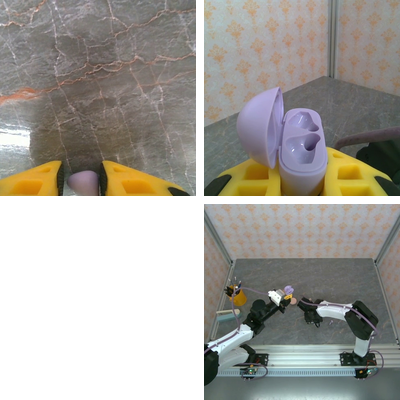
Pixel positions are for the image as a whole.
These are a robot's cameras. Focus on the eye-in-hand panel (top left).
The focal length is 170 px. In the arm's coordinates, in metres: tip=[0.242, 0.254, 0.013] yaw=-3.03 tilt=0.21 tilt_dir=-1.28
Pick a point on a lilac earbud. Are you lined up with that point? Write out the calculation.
Lilac earbud: pixel (85, 184)
Where the gripper would land: (82, 168)
Error right in the picture ~ 0.001 m
Error up in the picture ~ -0.005 m
Picture right, in the arm's axes = (cos(yaw), sin(yaw)) = (cos(-3.03), sin(-3.03)) = (-0.994, -0.111)
Picture up, in the arm's axes = (-sin(yaw), cos(yaw)) = (0.111, -0.994)
Move = error right * picture right + error up * picture up = 0.001 * (-0.994, -0.111) + (-0.005) * (0.111, -0.994) = (-0.002, 0.005) m
Goal = tip + move = (0.242, 0.254) + (-0.002, 0.005) = (0.240, 0.259) m
Length of the move = sqrt((-0.002)**2 + 0.005**2) = 0.005 m
Lined up (within 0.02 m)? 0.005 < 0.02, so yes
